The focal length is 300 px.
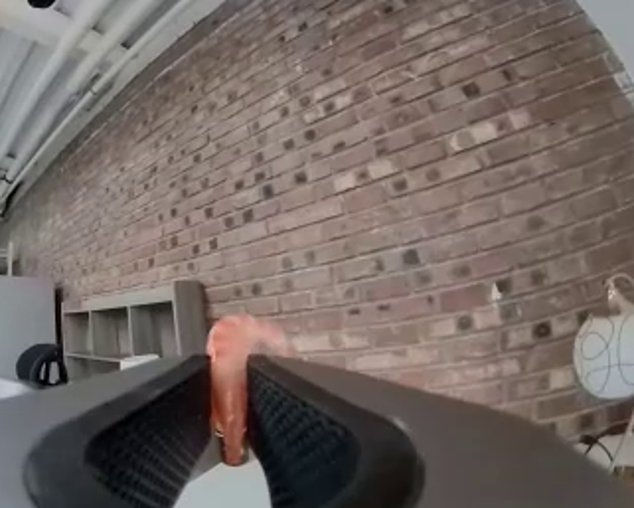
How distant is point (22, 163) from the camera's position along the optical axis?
1553 mm

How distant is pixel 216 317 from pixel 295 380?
3.165 ft

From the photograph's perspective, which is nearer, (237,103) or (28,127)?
(237,103)

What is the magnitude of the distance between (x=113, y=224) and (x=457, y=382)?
1535 millimetres

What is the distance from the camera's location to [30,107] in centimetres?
113.6

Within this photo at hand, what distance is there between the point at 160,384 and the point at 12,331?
1.976m

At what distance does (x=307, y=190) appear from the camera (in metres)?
0.878

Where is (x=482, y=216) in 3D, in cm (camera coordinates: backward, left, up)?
(-70.6, -39.4, 7.9)

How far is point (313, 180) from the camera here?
0.870 meters

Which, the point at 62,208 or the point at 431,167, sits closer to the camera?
the point at 431,167

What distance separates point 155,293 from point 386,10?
1.195 m

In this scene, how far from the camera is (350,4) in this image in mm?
831

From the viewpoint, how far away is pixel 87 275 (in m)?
1.363

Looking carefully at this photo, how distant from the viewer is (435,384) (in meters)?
0.733

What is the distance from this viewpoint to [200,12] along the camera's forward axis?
1.095 m

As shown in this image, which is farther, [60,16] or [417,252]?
[60,16]

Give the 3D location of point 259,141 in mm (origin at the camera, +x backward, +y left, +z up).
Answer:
(-950, 180, 378)

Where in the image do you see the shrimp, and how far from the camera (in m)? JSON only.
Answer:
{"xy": [228, 390], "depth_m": 0.108}
